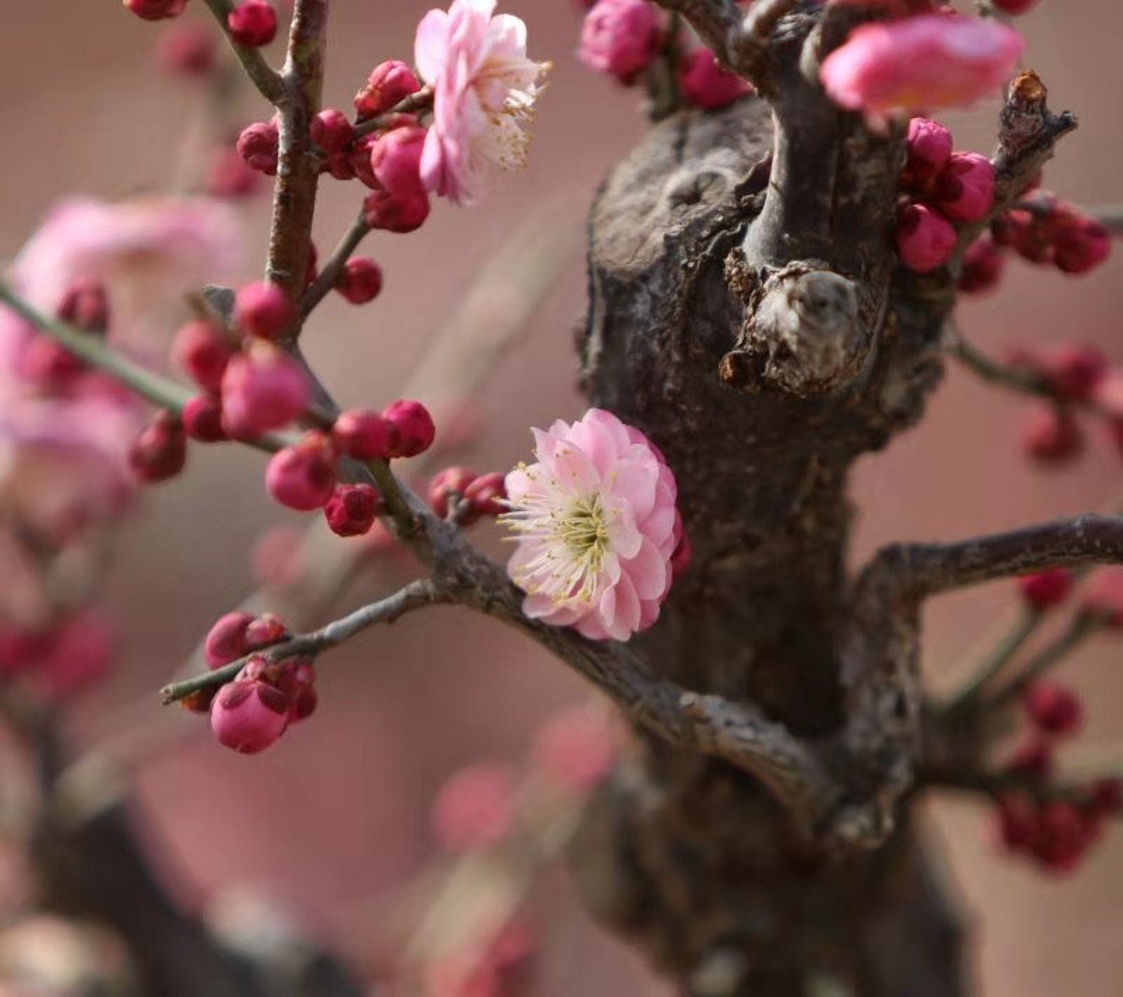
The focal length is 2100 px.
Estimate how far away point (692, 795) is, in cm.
30.0
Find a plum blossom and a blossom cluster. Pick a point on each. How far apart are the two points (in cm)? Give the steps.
Plum blossom: pixel (594, 527), depth ≈ 24.3 cm
Blossom cluster: pixel (938, 195), depth ≈ 23.4 cm
Gap in the image plane ≈ 5.3 cm
Depth gap = 24.3 − 23.4 = 0.9 cm
Distance = √(gap in the image plane² + depth gap²) = √(5.3² + 0.9²) = 5.4 cm
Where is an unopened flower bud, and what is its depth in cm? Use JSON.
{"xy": [261, 391], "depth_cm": 20.7}
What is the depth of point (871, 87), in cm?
20.0
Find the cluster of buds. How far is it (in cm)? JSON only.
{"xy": [364, 159], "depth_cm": 23.0}
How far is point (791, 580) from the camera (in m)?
0.281
